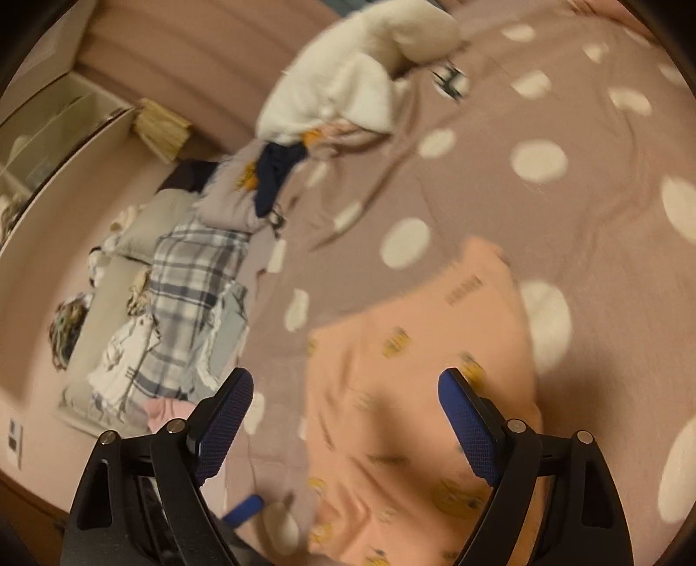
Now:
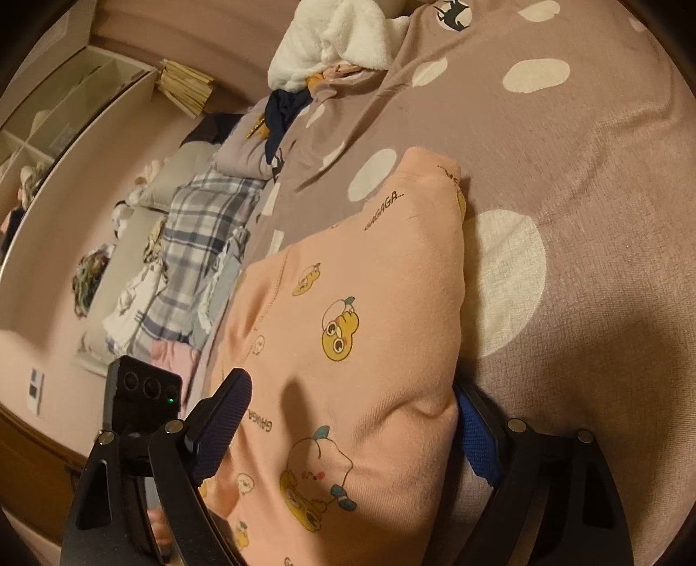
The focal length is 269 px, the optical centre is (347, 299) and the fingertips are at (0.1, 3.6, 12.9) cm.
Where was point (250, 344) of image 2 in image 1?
[353, 403]
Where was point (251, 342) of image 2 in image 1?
[353, 402]
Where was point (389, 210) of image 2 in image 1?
[477, 293]
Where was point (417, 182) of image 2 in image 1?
[488, 269]
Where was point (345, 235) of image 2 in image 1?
[425, 307]
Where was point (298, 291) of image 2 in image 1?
[392, 354]
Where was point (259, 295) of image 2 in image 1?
[346, 358]
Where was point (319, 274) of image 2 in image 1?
[410, 340]
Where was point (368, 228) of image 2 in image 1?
[454, 304]
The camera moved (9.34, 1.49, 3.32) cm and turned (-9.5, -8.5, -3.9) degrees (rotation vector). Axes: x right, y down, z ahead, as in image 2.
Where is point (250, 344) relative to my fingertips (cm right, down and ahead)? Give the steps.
Same point in image 1: (353, 403)
Lens distortion: small
Without the rotation = (353, 403) rotated by (9.5, 8.5, 3.9) degrees = (387, 357)
Shift in x = 387 - 250 = 137 px
Pixels from centre = 387 - 347 = 40 px
Depth = (focal length × move right - pixels from centre × move ahead) / shift = (269 × 9.34 - 40 × 3.32) / 137 = (2512.46 - 132.8) / 137 = 2379.66 / 137 = 17.4 cm
Right of the camera ≈ -6.6 cm
Down from the camera ≈ 3.1 cm
From the fingertips = (right, down, depth) - fingertips = (-6.6, 3.1, 17.4) - (0.1, 3.6, 12.9) = (-6.7, -0.5, 4.5) cm
Between the fingers? no
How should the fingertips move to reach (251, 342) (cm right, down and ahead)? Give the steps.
Same point in image 1: (353, 402)
Lens distortion: small
Without the rotation = (353, 402) rotated by (9.5, 8.5, 3.9) degrees = (387, 356)
Shift in x = 387 - 251 = 136 px
Pixels from centre = 387 - 347 = 40 px
Depth = (focal length × move right - pixels from centre × move ahead) / shift = (269 × 9.34 - 40 × 3.32) / 136 = (2512.46 - 132.8) / 136 = 2379.66 / 136 = 17.5 cm
Right of the camera ≈ -6.6 cm
Down from the camera ≈ 3.0 cm
From the fingertips = (right, down, depth) - fingertips = (-6.6, 3.0, 17.5) - (0.1, 3.6, 12.9) = (-6.7, -0.6, 4.6) cm
Between the fingers? no
